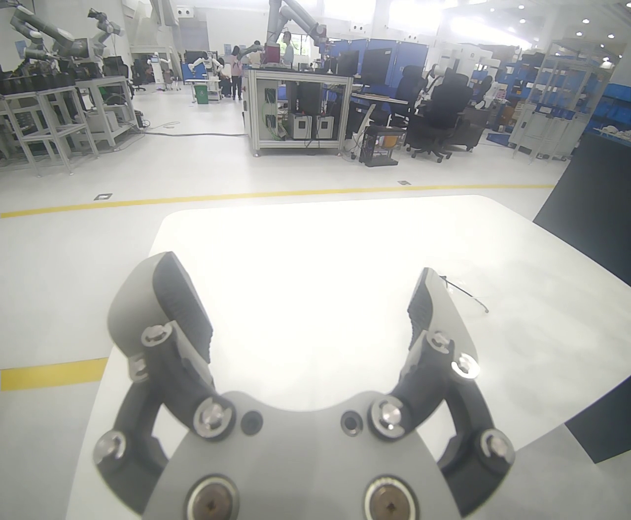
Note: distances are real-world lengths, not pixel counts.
Question: What distance is there between pixel 404,7 and pixel 434,422?
Answer: 785 cm

Question: Which one's further back, pixel 404,7 or pixel 434,422?
Answer: pixel 404,7

Question: How far is pixel 414,38 from me, looking through this camera?
Answer: 516 cm

Question: Looking at this photo, what's the depth of pixel 305,50?
Answer: 439 cm

Question: Pixel 150,286 is how far from pixel 258,78?
Answer: 329 cm

